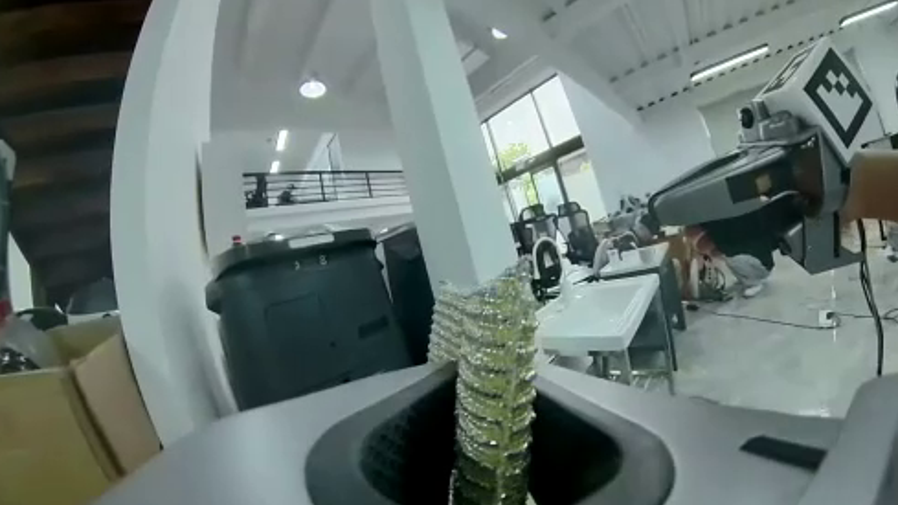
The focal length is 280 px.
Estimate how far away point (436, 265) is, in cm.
93.0
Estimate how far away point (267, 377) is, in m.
0.60
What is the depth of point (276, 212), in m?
4.97
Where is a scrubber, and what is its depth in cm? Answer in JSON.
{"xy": [494, 351], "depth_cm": 8.0}
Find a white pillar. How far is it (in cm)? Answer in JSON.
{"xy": [437, 129], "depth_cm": 83.5}
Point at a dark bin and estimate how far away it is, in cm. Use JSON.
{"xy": [309, 313], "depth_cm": 72.9}
